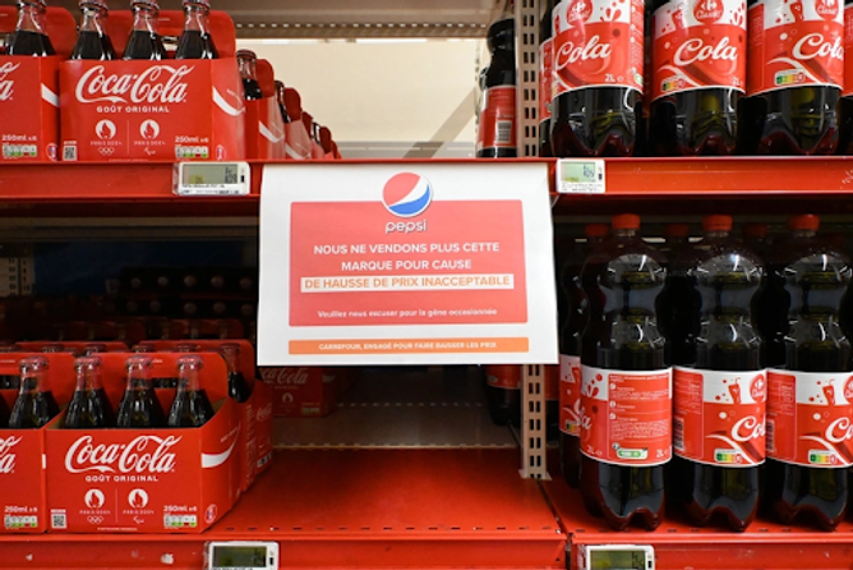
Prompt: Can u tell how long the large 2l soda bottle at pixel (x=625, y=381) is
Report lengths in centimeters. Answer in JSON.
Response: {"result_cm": 33.9}

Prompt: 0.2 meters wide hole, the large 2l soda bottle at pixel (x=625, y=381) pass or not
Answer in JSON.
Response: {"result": true}

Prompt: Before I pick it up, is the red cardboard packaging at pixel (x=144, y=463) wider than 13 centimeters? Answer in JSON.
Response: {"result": true}

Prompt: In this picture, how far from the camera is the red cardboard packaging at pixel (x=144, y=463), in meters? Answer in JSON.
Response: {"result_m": 0.630}

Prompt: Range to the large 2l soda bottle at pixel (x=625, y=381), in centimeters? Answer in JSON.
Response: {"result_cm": 63.9}

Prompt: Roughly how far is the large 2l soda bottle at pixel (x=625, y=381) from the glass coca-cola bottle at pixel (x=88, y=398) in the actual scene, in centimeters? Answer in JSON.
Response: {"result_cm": 59.3}

